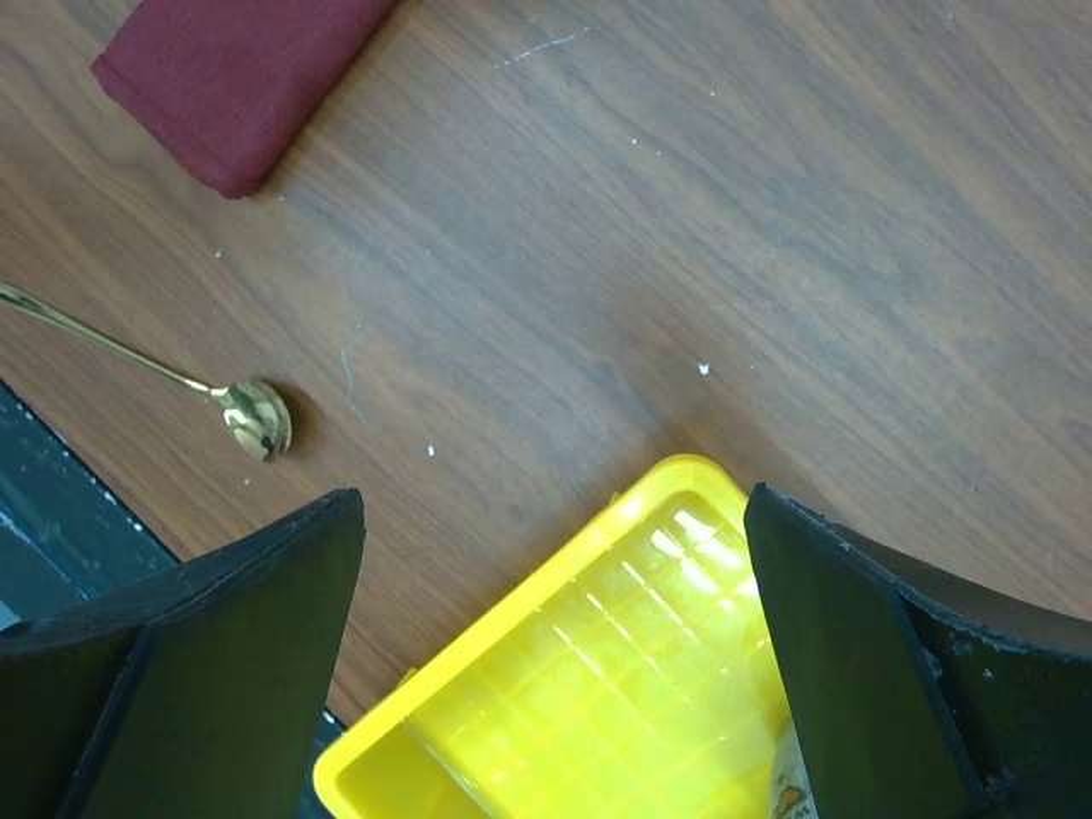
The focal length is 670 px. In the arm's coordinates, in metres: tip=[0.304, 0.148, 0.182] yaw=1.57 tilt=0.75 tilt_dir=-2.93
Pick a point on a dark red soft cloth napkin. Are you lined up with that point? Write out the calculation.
Dark red soft cloth napkin: at (226, 77)
Spot straight below the gripper: (628, 406)
Gap right in the picture ~ -0.182 m
Gap up in the picture ~ 0.150 m
Picture right, in the arm's axes = (cos(yaw), sin(yaw)) = (cos(1.57), sin(1.57)) = (0.001, 1.000)
Picture up, in the arm's axes = (-sin(yaw), cos(yaw)) = (-1.000, 0.001)
Move = gap right * picture right + gap up * picture up = -0.182 * (0.001, 1.000) + 0.150 * (-1.000, 0.001) = (-0.150, -0.182) m
New position = tip + move = (0.304, 0.148) + (-0.150, -0.182) = (0.154, -0.034) m
Length of the move = sqrt((-0.150)**2 + (-0.182)**2) = 0.236 m
Lined up (within 0.02 m)? 0.236 >= 0.02, so no
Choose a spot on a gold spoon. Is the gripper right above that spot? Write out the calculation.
Gold spoon: at (256, 413)
Spot straight below the gripper: (628, 406)
Gap right in the picture ~ -0.186 m
Gap up in the picture ~ -0.007 m
Picture right, in the arm's axes = (cos(yaw), sin(yaw)) = (cos(1.57), sin(1.57)) = (0.001, 1.000)
Picture up, in the arm's axes = (-sin(yaw), cos(yaw)) = (-1.000, 0.001)
Move = gap right * picture right + gap up * picture up = -0.186 * (0.001, 1.000) + (-0.007) * (-1.000, 0.001) = (0.007, -0.186) m
New position = tip + move = (0.304, 0.148) + (0.007, -0.186) = (0.311, -0.038) m
Length of the move = sqrt(0.007**2 + (-0.186)**2) = 0.186 m
Lined up (within 0.02 m)? 0.186 >= 0.02, so no
